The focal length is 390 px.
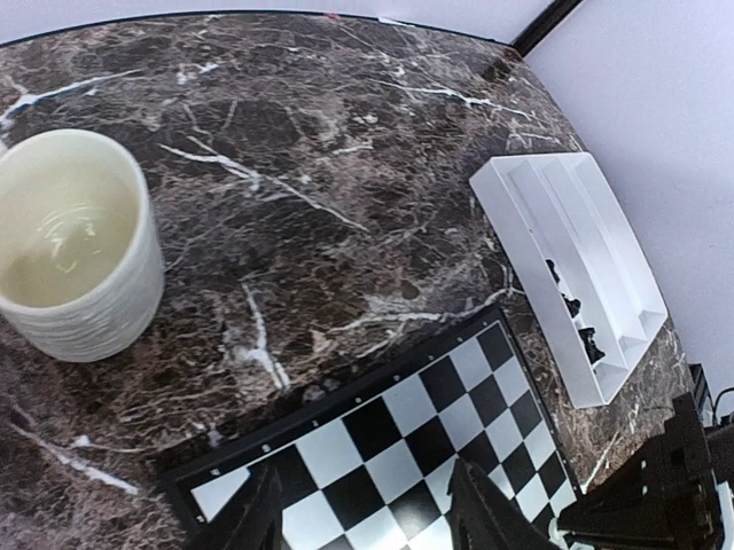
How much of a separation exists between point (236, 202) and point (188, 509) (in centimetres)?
19.8

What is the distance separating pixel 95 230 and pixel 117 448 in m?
0.127

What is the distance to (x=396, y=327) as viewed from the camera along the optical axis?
0.283 meters

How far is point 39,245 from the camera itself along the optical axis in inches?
7.05

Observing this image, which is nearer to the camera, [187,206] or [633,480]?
[633,480]

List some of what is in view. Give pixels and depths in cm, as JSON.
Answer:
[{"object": "cream ribbed cup", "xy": [69, 246], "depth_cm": 19.3}]

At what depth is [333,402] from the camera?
8.91 inches

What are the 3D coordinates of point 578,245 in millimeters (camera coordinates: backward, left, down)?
(-441, -278, -39)

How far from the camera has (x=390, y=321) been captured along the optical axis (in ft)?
0.928

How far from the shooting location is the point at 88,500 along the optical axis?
0.157 m

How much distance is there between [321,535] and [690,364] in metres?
0.765

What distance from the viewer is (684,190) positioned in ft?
1.670

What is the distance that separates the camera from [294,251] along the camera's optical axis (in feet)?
0.885

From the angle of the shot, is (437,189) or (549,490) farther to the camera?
(437,189)

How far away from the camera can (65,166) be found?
151 mm

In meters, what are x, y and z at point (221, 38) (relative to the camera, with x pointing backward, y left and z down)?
(-0.316, 0.130, -0.229)

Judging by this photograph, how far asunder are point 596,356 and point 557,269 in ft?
0.348

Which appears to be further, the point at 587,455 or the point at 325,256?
the point at 587,455
